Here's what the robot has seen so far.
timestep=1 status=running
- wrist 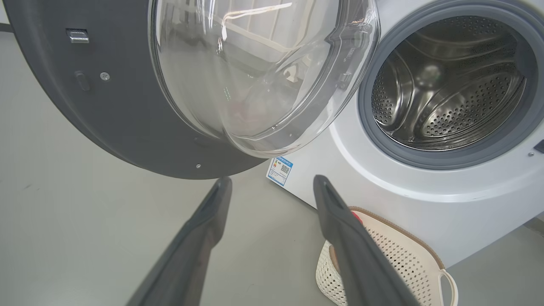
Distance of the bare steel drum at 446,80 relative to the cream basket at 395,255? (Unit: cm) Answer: 60.4 centimetres
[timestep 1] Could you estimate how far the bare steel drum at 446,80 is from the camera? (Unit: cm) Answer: 68.0 centimetres
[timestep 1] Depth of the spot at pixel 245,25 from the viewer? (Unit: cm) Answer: 22.6 centimetres
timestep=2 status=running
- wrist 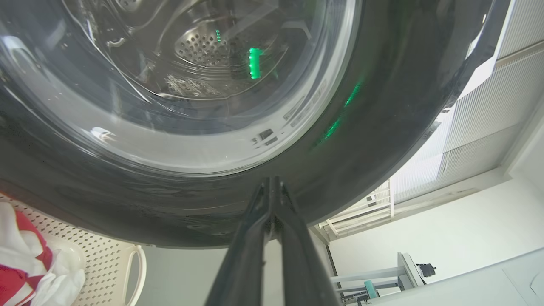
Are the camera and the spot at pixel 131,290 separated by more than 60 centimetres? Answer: No
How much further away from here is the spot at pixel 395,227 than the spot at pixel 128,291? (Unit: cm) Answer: 217.4 centimetres
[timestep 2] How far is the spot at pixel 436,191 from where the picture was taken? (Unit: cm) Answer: 247.1 centimetres
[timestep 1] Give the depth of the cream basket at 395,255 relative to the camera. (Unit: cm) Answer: 61.5 centimetres
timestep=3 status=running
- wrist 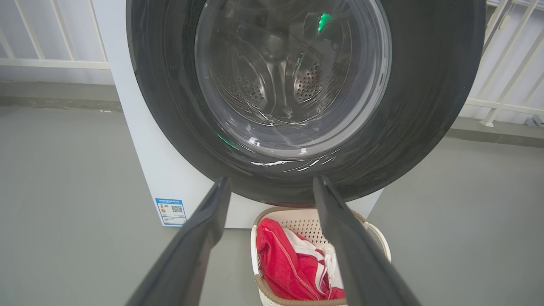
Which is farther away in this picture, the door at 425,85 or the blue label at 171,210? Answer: The blue label
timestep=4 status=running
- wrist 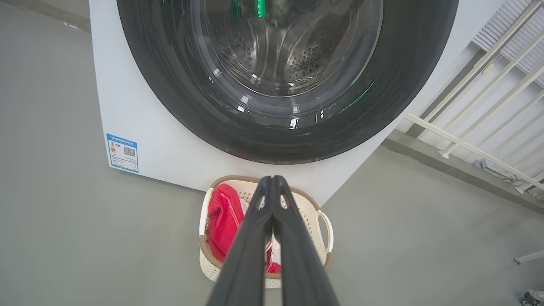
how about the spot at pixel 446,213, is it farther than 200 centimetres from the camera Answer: No
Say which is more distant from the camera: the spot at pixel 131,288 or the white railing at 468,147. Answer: The white railing at 468,147
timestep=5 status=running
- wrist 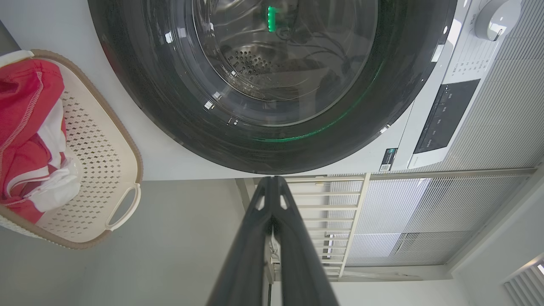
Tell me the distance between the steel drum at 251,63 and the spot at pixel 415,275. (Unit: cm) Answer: 314.3 centimetres
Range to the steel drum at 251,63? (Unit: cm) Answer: 38.4 centimetres
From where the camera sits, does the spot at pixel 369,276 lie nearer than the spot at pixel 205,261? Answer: No
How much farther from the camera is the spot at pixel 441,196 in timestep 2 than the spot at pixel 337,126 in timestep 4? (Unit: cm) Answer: 200.1 centimetres
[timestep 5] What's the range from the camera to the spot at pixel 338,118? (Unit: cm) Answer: 37.9 centimetres
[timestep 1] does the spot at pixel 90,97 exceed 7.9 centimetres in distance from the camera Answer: Yes
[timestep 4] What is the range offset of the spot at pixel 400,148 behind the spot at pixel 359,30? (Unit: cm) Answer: 117.3 centimetres
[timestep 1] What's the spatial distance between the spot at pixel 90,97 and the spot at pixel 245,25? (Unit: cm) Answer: 17.3 centimetres
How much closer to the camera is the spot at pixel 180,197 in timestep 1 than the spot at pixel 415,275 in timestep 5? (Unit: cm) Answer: 182.4 centimetres
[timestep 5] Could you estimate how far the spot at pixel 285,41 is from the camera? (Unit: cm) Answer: 35.8 centimetres
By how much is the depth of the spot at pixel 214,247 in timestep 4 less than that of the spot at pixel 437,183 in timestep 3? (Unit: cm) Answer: 51.4 centimetres
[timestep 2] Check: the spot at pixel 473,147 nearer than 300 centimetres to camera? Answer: Yes
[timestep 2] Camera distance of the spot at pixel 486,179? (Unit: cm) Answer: 222.3 centimetres
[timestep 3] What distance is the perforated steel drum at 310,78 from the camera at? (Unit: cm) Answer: 41.8 centimetres
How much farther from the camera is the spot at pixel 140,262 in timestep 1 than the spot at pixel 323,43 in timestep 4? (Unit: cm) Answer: 10.3 centimetres
